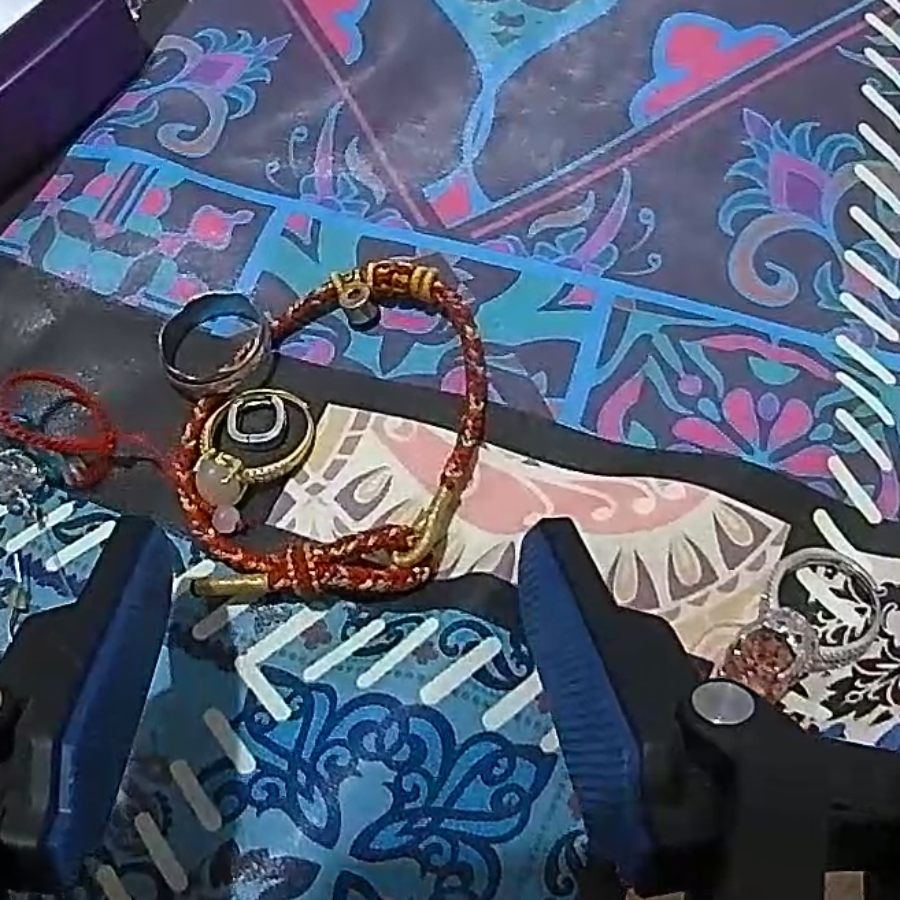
Before I pick it up, is the jewelry at pixel (x=221, y=307) wider than 0.05m?
[A] Yes
[B] No

B

Need depth of the jewelry at pixel (x=221, y=307) from the camera.
[A] 0.06m
[B] 0.28m
[C] 0.17m
[D] 0.10m

C

